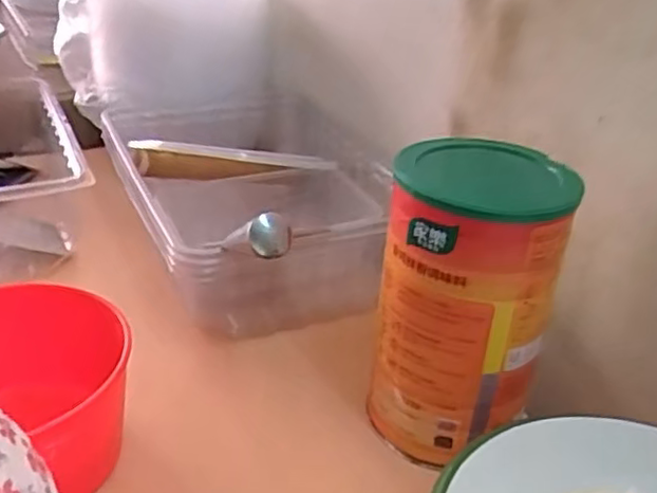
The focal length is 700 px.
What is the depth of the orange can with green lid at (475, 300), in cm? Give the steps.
Edge pixels: (481, 139), (443, 466)
Physical span ~ 25.2 cm
Span in pixels = sqrt((481 - 443)**2 + (466 - 139)**2) = 329 px
Distance from the camera = focal length * physical span / span in pixels = 700 * 25.2 / 329 = 53.6 cm
